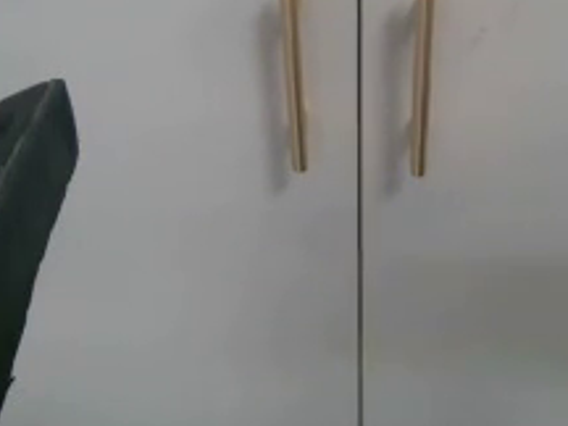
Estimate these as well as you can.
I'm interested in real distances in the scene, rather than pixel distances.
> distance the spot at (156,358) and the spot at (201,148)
roughly 282 mm
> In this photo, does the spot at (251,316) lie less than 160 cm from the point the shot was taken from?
Yes
